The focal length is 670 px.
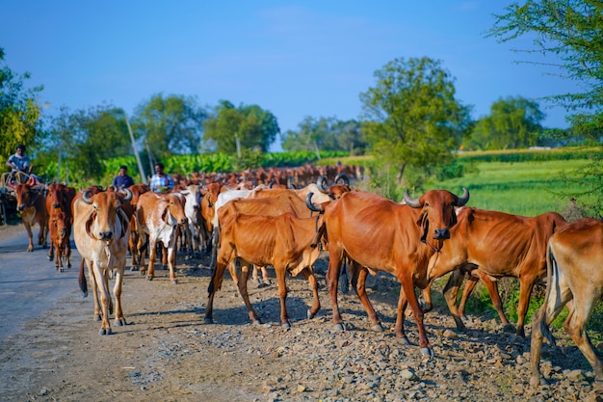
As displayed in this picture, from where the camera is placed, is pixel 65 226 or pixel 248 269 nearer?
pixel 248 269

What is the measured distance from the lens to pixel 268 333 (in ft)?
31.8

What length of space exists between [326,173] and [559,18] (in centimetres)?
4547

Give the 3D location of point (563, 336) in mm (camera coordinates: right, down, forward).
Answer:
(4163, 2154, 10625)

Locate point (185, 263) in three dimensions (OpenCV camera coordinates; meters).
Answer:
(-2.79, 1.51, 16.11)

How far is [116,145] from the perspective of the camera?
4750 centimetres

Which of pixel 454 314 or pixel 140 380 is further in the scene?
pixel 454 314

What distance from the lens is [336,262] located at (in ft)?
33.8

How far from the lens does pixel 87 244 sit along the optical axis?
400 inches

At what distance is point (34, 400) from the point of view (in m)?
7.10

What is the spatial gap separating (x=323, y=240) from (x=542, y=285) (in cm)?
379

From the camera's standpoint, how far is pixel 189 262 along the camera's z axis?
53.1 feet

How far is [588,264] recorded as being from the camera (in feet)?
25.0

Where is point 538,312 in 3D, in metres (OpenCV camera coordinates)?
(2.81, 1.32, 7.93)

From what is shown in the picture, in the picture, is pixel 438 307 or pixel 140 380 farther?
pixel 438 307

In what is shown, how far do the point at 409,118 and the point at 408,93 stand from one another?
1450mm

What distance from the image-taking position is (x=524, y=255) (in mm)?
9805

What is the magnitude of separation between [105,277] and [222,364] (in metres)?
2.91

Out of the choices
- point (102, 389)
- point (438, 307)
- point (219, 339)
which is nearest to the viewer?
point (102, 389)

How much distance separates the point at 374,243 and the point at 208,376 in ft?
9.82

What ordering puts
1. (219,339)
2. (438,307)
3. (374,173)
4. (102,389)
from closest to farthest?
(102,389), (219,339), (438,307), (374,173)

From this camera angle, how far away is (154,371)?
8.01 m

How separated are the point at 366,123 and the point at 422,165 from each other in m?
4.40
